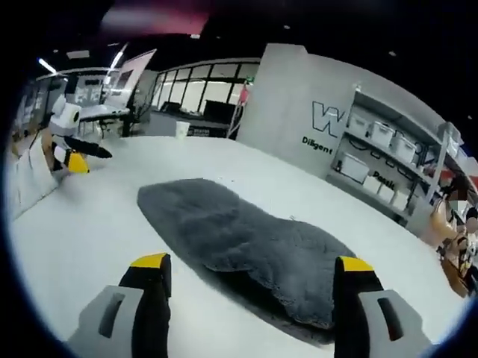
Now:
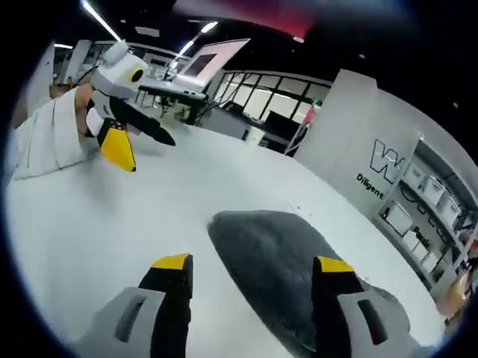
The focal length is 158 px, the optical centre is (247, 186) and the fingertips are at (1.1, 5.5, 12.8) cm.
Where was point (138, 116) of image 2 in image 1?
[83, 144]
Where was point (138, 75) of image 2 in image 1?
[77, 116]
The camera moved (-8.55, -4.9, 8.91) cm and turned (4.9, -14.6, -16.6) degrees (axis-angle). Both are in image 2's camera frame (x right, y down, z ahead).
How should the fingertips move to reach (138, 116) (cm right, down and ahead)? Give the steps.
Same point in image 1: (83, 144)
Lens distortion: too large to triangulate
Depth ≈ 19.6 cm
Right of the camera ≈ -18.0 cm
Down from the camera ≈ -11.5 cm
Offset = (right, down, depth) - fingertips = (-18.0, -11.5, 19.6) - (1.1, 5.5, 12.8) = (-19.1, -17.0, 6.8) cm
Between the fingers? no
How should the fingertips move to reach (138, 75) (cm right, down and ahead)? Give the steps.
Same point in image 1: (77, 116)
Lens distortion: too large to triangulate
Depth ≈ 13.5 cm
Right of the camera ≈ -14.8 cm
Down from the camera ≈ -15.0 cm
Offset = (right, down, depth) - fingertips = (-14.8, -15.0, 13.5) - (1.1, 5.5, 12.8) = (-15.9, -20.5, 0.7) cm
Between the fingers? no
